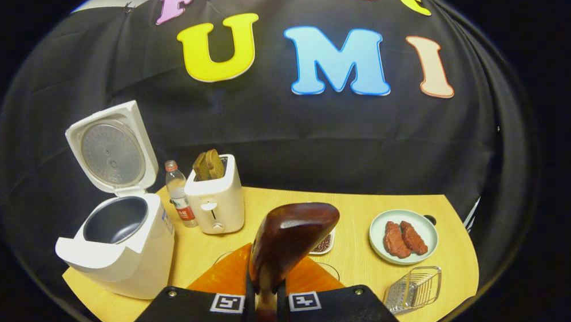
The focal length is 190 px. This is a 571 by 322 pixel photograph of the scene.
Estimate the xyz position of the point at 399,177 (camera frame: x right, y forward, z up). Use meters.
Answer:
(0.465, 0.639, -0.068)

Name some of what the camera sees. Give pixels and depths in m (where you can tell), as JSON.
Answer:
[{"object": "wooden spoon", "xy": [289, 242], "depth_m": 0.061}, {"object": "bottle", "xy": [179, 192], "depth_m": 0.402}, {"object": "table", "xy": [354, 205], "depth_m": 0.532}, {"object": "rice cooker", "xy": [123, 232]}]

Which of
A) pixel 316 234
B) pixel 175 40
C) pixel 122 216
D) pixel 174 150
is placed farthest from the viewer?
pixel 174 150

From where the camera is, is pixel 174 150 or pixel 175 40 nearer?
pixel 175 40

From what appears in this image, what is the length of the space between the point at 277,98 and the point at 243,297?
618mm

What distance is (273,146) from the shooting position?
66.4cm

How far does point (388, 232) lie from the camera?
1.248ft

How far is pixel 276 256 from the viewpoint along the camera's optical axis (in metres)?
0.06

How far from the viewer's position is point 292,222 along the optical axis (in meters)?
0.06

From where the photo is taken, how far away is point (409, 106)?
1.764ft

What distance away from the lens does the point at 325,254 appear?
0.37 meters

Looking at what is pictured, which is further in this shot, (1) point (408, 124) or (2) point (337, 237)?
(1) point (408, 124)

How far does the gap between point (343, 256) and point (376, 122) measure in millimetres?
500

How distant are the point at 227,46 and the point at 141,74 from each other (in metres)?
0.41

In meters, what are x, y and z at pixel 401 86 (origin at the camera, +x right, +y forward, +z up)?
(0.430, 0.519, 0.308)

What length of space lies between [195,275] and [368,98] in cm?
76.7

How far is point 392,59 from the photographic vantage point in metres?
0.48

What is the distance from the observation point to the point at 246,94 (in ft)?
1.93
